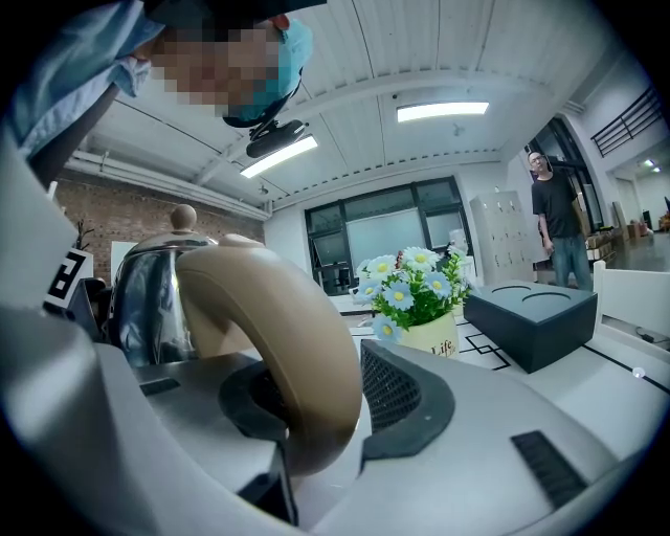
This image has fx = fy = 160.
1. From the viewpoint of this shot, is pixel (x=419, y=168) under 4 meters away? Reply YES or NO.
YES
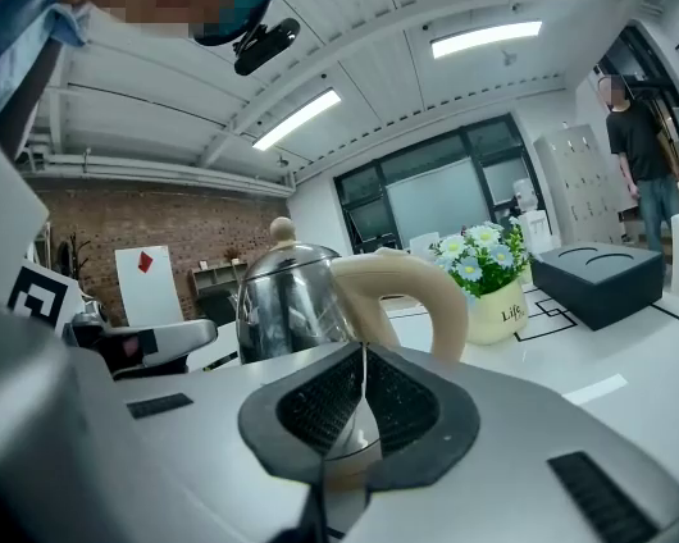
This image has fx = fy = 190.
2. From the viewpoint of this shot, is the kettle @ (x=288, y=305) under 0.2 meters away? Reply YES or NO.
YES
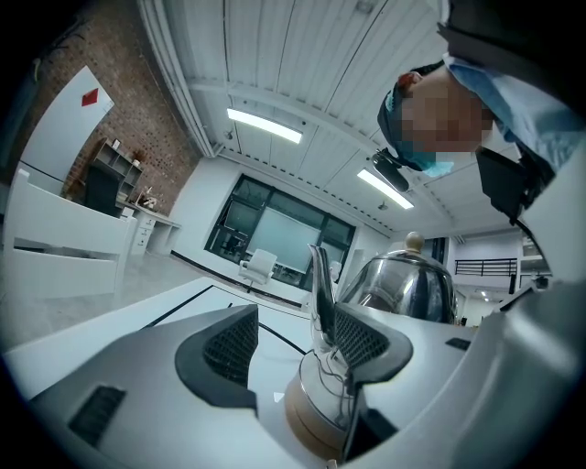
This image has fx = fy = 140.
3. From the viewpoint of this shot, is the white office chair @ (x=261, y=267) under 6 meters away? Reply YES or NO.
YES
